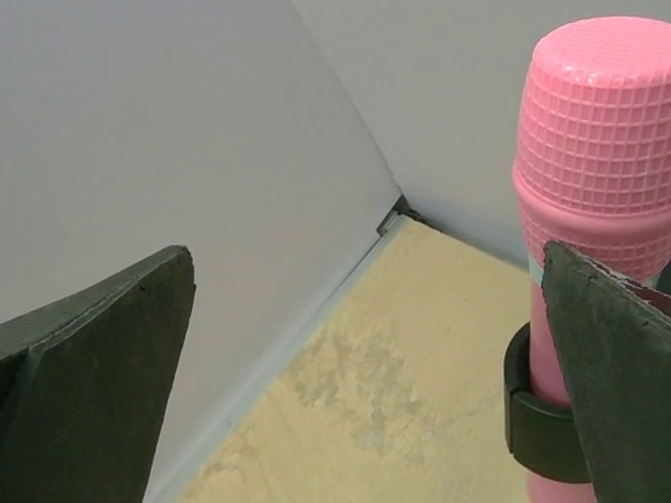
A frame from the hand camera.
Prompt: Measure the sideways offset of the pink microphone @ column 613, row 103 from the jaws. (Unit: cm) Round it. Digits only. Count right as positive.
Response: 5

